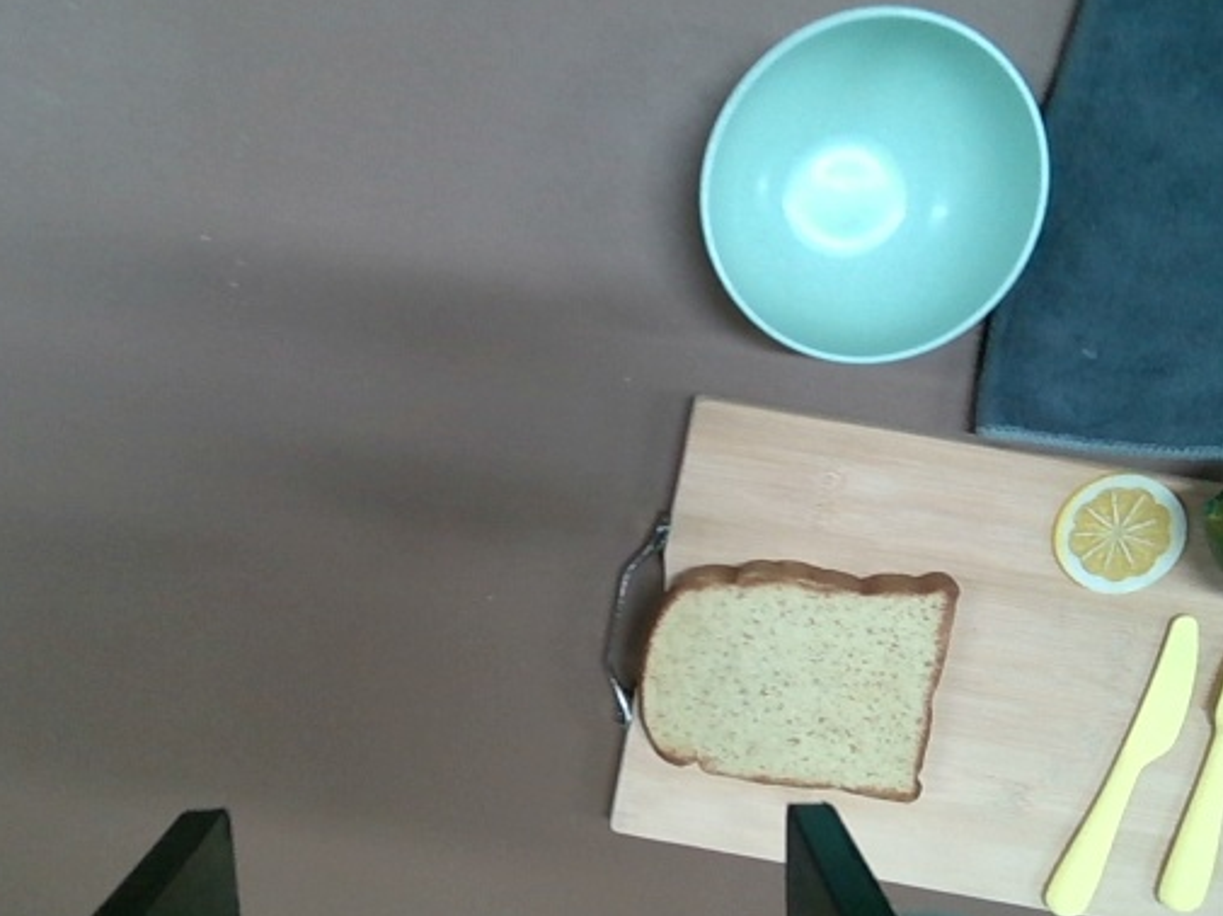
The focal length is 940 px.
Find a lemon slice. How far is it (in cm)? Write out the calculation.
Position in the image: (1120, 534)
Edge pixels: (1054, 533), (1185, 533)
Apparent size = 1185 - 1054 = 131 px
True size ≈ 5.9 cm
Distance from the camera = focal length · true size / apparent size = 940 · 5.9 / 131 = 42.3 cm
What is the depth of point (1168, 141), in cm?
39.5
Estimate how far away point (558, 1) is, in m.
0.40
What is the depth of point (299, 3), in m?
0.41
